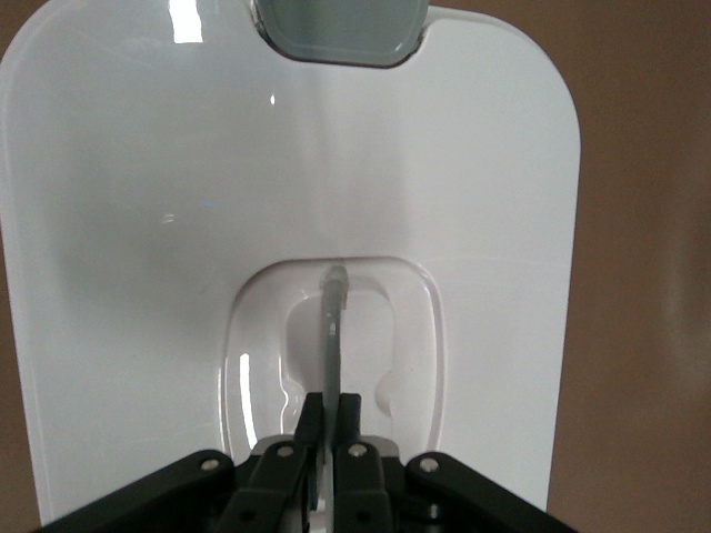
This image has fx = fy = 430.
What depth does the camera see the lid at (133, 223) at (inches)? Approx. 6.1 in.
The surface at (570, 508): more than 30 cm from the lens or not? Yes.
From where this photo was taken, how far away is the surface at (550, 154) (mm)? Approx. 191 mm.
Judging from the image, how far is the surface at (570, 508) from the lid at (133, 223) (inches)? Approx. 22.9 in.
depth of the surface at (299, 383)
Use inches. Approx. 6.9 in.
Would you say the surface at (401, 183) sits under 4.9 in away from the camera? No.
